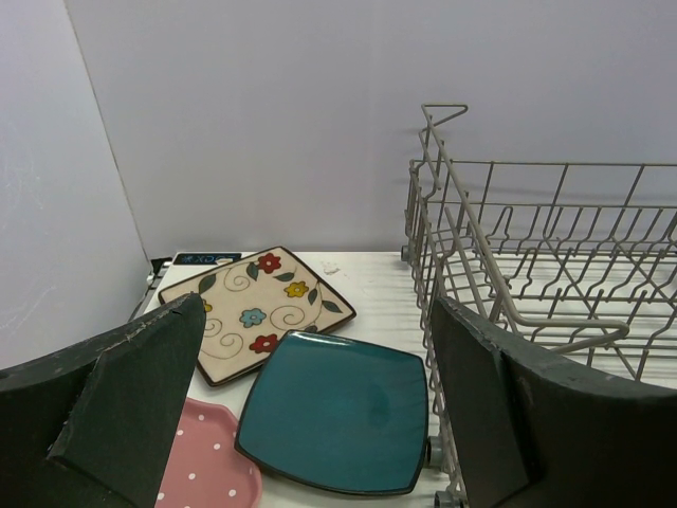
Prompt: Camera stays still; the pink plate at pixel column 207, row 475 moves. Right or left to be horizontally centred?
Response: right

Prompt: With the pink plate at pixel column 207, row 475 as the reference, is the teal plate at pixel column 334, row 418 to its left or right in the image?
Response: right

